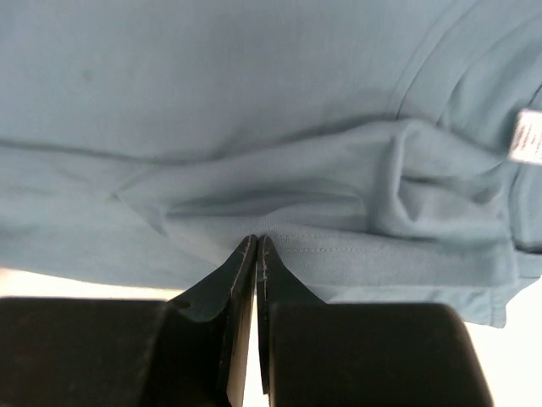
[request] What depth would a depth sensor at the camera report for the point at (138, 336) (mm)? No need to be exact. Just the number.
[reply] 31
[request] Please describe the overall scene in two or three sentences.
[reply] A folded and creased piece of blue-grey fabric, apparently a garment, lies on a pale surface and fills most of the view. A white label with printed markings is visible at the right edge. The two dark jaws of the gripper extend into view from the bottom, with their tips close together over the lower part of the fabric.
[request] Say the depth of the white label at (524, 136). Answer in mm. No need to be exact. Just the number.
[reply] 172
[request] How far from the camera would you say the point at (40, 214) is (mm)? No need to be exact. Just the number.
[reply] 217
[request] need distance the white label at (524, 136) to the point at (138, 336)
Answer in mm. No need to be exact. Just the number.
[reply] 209
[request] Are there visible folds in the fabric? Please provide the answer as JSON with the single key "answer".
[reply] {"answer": "yes"}
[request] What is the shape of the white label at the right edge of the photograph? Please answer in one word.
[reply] Rectangular
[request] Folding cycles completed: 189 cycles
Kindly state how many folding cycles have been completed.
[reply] A total of 189 cycles have been completed.
